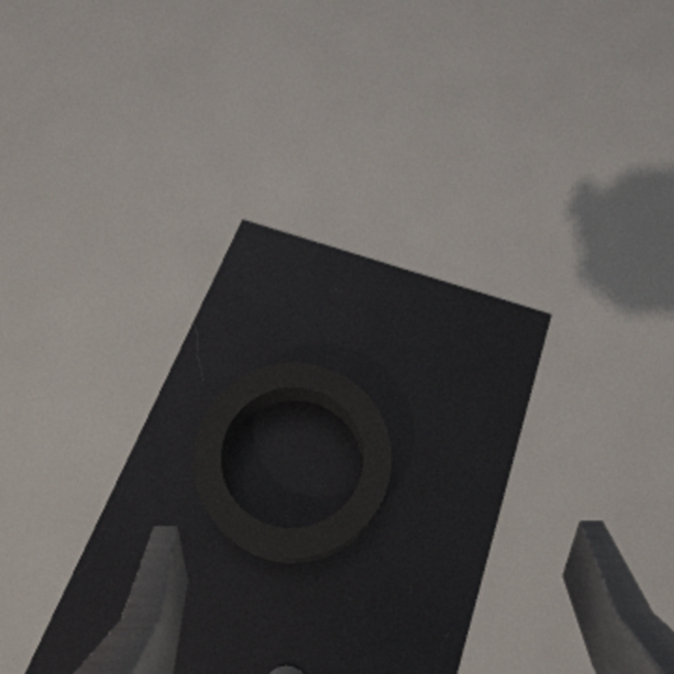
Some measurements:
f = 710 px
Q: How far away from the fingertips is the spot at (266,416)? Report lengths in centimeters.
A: 28 cm
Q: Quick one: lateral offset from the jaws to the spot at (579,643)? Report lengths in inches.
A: right 5 in
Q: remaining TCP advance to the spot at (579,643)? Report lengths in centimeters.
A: 12 cm
